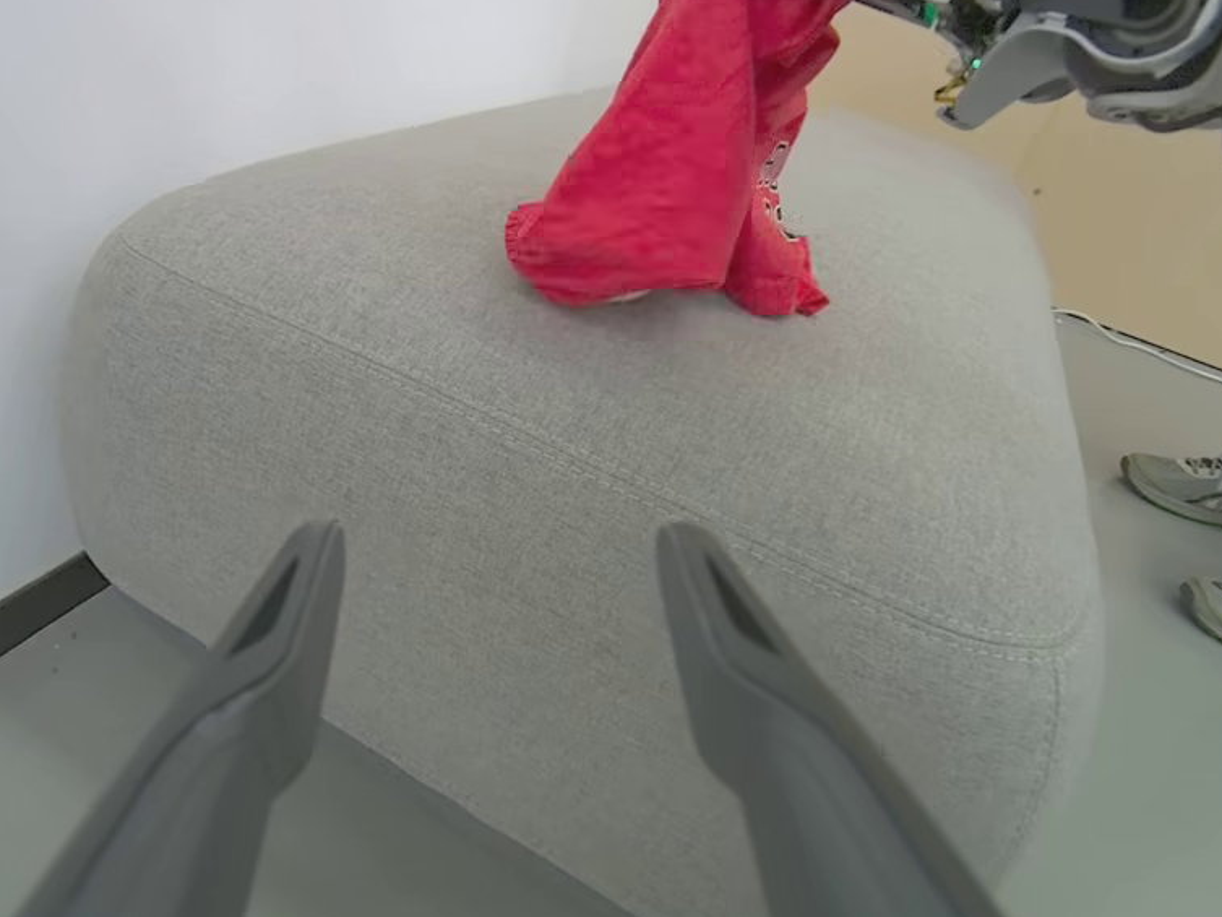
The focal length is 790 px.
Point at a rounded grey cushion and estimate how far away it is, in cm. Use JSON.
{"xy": [327, 370], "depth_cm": 35.0}
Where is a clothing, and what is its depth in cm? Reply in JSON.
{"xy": [658, 216], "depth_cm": 31.6}
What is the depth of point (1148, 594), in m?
0.879
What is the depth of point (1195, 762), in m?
0.680
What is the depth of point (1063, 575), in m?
0.305
